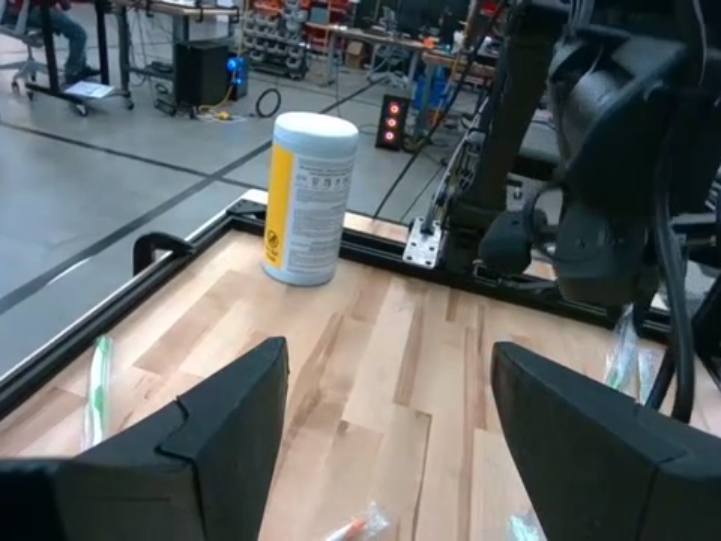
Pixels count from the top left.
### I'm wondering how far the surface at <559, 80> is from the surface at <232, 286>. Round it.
47 cm.

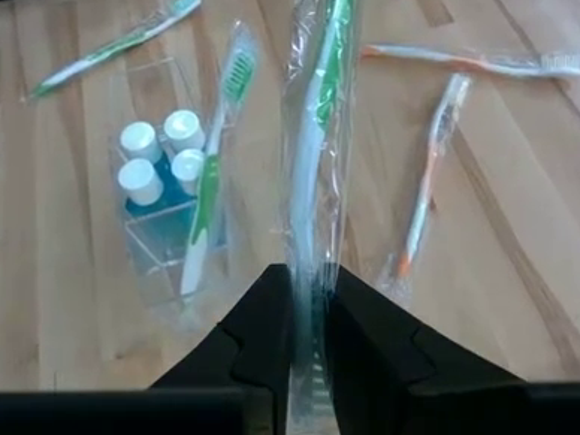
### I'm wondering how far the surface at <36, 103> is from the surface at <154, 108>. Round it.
12 cm.

